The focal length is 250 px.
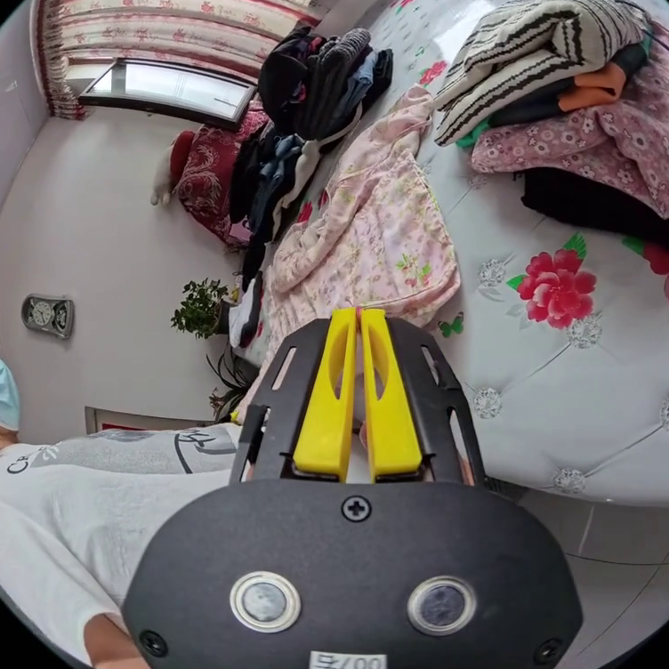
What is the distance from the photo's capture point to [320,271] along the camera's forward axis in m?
0.588

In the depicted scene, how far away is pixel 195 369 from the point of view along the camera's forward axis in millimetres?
1715

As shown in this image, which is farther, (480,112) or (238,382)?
(238,382)

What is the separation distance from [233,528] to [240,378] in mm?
1823

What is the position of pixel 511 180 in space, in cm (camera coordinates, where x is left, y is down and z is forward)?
(-21.0, -18.0, 21.3)

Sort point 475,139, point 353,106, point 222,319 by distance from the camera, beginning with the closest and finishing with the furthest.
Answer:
1. point 475,139
2. point 353,106
3. point 222,319

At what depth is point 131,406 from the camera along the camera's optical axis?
145.4 cm

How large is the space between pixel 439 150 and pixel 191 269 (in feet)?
6.076

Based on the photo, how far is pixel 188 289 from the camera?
1.404 m

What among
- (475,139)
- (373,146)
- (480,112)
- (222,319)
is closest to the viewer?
(480,112)

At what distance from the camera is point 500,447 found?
0.681 ft

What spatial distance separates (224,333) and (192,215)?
0.992 meters

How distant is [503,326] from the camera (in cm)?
22.5

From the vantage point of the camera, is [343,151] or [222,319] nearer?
[343,151]

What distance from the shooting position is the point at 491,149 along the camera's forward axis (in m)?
0.175

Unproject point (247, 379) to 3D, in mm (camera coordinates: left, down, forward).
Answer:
(621, 324, 1724)

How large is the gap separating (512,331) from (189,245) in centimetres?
203.3

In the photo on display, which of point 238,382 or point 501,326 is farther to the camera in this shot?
point 238,382

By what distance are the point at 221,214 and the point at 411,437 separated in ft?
6.311

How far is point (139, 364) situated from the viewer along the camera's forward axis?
1486 millimetres

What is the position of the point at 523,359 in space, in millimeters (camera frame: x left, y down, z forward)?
(-184, 28, 202)

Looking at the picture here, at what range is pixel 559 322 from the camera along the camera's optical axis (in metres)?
0.174

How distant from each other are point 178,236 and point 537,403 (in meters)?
2.121
